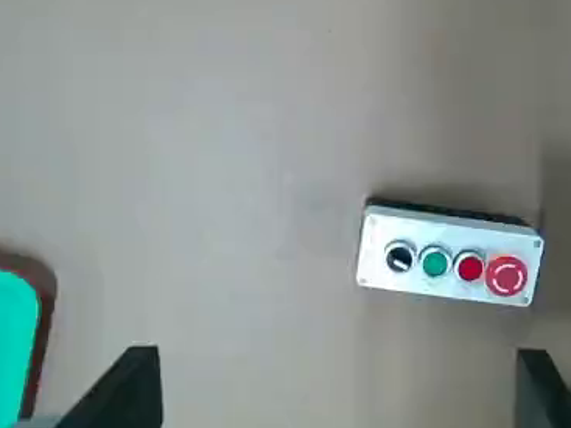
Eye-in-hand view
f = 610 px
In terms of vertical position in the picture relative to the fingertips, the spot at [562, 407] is further down.
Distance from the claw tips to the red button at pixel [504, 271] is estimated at 17 inches.
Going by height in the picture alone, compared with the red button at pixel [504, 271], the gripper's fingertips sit lower.
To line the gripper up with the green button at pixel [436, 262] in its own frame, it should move 2 inches right and 4 inches down.
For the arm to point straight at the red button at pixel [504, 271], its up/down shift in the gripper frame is 4 inches down.
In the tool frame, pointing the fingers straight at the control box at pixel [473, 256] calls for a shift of 4 inches right and 3 inches down.
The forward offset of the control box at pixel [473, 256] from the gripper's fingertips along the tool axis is 16 inches.
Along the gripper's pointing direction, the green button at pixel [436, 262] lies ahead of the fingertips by 16 inches.
